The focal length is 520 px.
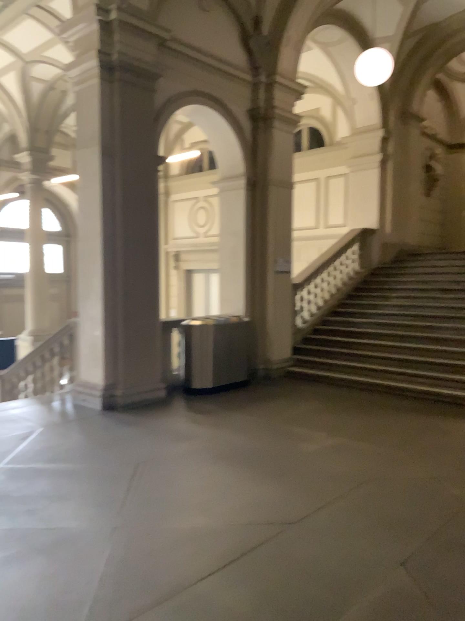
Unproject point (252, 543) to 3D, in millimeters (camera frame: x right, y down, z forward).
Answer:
(121, 1422, 3088)

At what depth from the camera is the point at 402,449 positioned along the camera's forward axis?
472cm

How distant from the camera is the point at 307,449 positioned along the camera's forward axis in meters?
4.74

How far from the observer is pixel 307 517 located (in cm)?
343

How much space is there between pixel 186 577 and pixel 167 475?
55.3 inches

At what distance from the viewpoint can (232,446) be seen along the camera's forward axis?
480 cm

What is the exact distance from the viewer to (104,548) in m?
3.02

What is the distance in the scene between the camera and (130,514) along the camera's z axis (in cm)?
344

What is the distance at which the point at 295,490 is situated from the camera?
12.6ft

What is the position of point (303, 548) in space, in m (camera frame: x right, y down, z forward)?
(0.42, 1.43, 3.04)

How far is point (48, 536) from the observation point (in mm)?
3158

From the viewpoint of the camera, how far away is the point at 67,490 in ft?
12.6

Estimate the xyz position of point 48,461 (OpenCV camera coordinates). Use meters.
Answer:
(-1.55, 1.33, 4.41)

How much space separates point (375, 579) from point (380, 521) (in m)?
0.67
